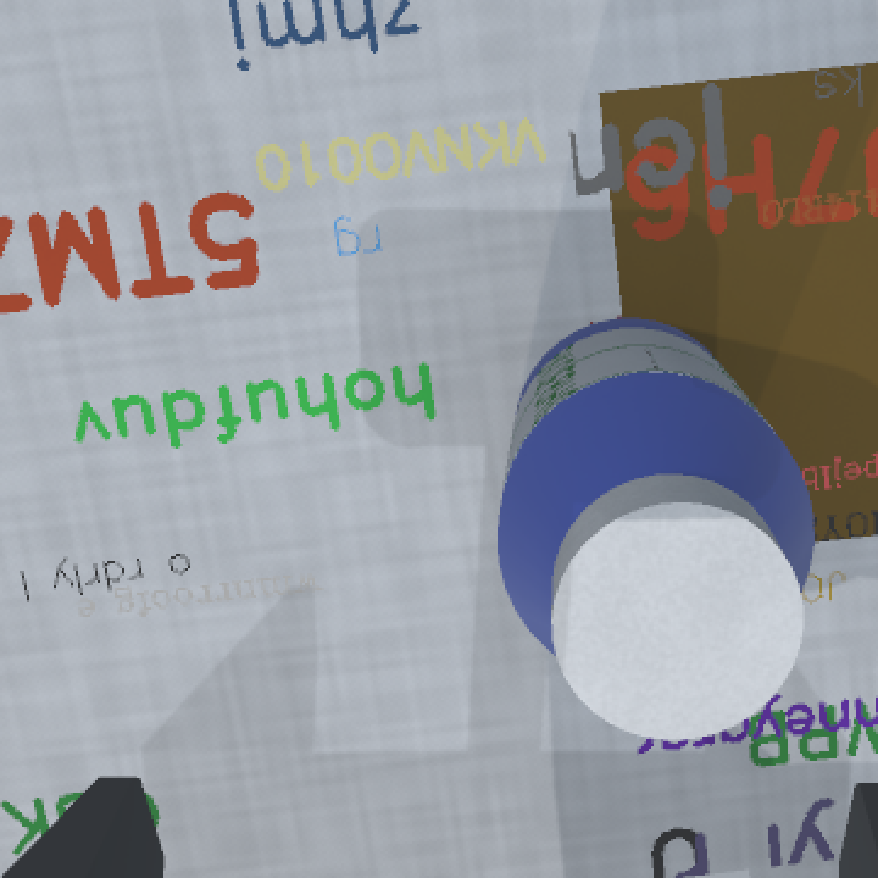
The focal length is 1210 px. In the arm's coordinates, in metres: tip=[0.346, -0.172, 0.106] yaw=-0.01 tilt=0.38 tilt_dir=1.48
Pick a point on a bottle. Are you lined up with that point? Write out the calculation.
Bottle: pixel (654, 530)
Where the gripper would land: (525, 533)
Error right in the picture ≈ 0.018 m
Error up in the picture ≈ 0.033 m
Picture right, in the arm's axes = (cos(yaw), sin(yaw)) = (cos(-0.01), sin(-0.01)) = (1.000, -0.010)
Picture up, in the arm's axes = (-sin(yaw), cos(yaw)) = (0.010, 1.000)
Move = error right * picture right + error up * picture up = 0.018 * (1.000, -0.010) + 0.033 * (0.010, 1.000) = (0.018, 0.033) m
Goal = tip + move = (0.346, -0.172) + (0.018, 0.033) = (0.364, -0.139) m
Distance to move = sqrt(0.018^2 + 0.033^2) = 0.038 m
Lined up (within 0.02 m)? 0.038 >= 0.02, so no
